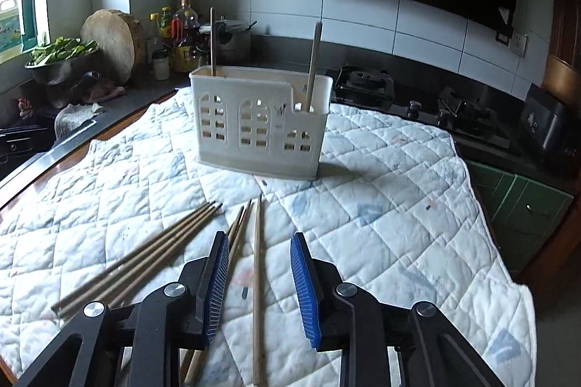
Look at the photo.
Give your best guess for how wide the white perforated utensil caddy at x=253, y=126 is.
Answer: 18.5 cm.
which of the chopstick at x=105, y=276 and the stick-like utensil at x=307, y=107 does the camera see from farther away
Answer: The stick-like utensil.
Find the depth of the white perforated utensil caddy at x=253, y=126.
Answer: 36.2 cm.
How far are the stick-like utensil at x=307, y=107 and the white perforated utensil caddy at x=253, y=126 from each other?
Answer: 7.8 cm.
